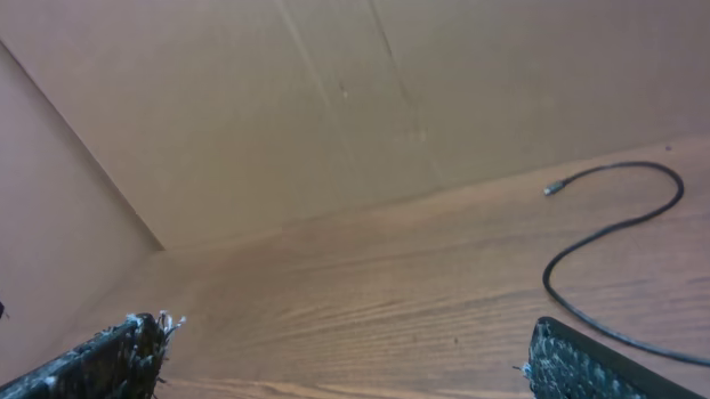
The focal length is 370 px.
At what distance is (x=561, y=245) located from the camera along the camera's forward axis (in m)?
0.442

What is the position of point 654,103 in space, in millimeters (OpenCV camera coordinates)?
(406, -131, 499)

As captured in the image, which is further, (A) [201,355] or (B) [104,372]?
(A) [201,355]

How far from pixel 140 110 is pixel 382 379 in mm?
738

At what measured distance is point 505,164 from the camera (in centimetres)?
61.0

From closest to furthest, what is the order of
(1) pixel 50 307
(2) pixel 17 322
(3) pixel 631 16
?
1. (3) pixel 631 16
2. (2) pixel 17 322
3. (1) pixel 50 307

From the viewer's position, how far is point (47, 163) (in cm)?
90.3

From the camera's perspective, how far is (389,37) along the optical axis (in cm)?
55.6

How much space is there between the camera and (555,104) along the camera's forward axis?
1.764 ft

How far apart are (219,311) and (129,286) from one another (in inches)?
17.76

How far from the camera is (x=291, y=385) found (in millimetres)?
440

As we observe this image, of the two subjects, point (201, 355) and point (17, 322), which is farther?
point (17, 322)

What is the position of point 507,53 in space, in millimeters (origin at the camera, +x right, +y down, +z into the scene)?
(215, -207, 520)

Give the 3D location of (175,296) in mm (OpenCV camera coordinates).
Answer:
(-380, 206, 777)

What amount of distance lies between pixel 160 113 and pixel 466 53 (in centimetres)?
62.4

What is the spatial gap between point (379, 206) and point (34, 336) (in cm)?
82.7

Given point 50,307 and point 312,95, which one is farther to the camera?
point 50,307

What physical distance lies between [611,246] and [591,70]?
0.816 ft

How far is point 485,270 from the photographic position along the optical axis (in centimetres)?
46.1

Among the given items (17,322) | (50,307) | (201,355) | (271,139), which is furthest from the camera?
(50,307)

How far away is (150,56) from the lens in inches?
27.78

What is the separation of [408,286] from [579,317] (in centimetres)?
20.4

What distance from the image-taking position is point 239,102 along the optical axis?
0.701 meters
